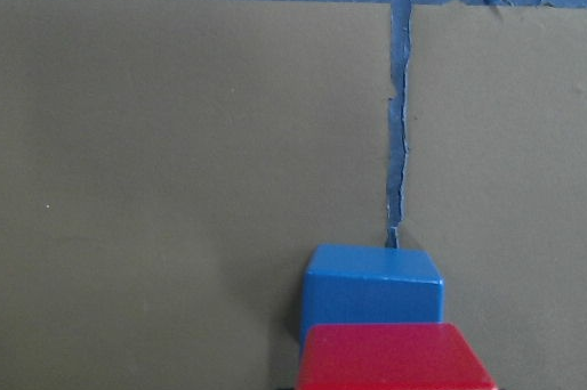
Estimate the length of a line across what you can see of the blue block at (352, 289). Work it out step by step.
Physical size ≈ 5.1 cm
Edge pixels: (302, 300), (438, 271)
Size in the image = √((438 − 302)² + (300 − 271)²) = 139 px
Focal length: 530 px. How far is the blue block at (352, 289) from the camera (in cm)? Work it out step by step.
Depth = focal length × physical size / size in the image = 530 × 5.1 / 139 = 19.4 cm
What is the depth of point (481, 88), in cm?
23.7
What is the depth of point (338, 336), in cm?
16.1
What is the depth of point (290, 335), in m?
0.23
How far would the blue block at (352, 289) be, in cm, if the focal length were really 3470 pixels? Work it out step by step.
Depth = focal length × physical size / size in the image = 3470 × 5.1 / 139 = 127.3 cm
